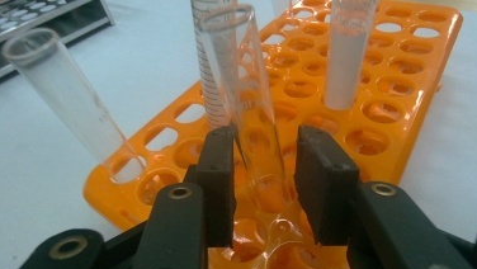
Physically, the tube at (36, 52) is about 6.6 centimetres in length.
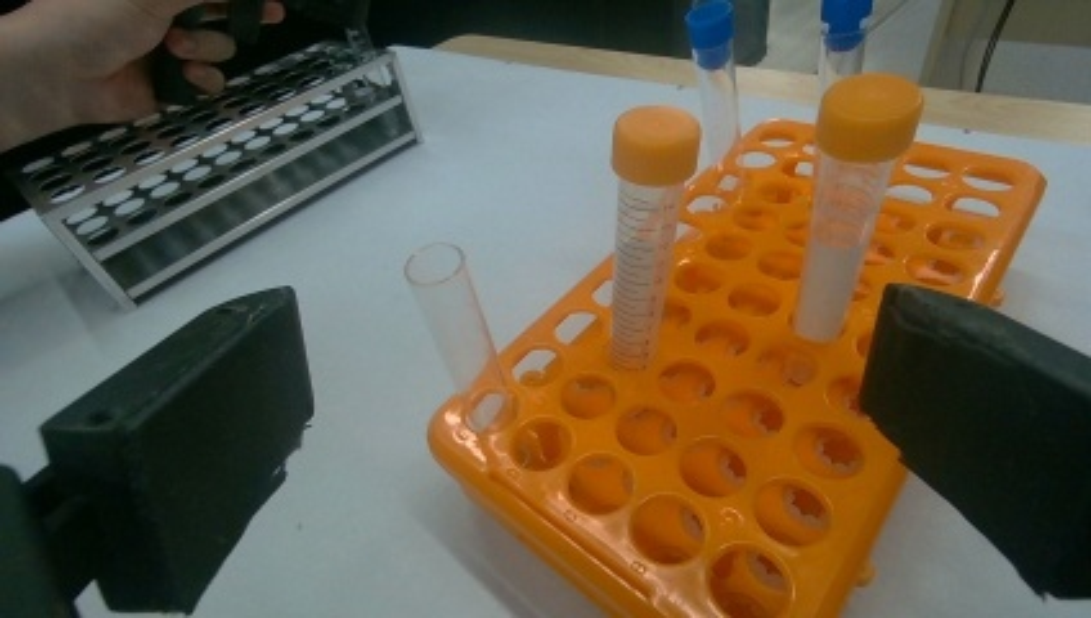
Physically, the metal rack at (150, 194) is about 24.0 centimetres in length.
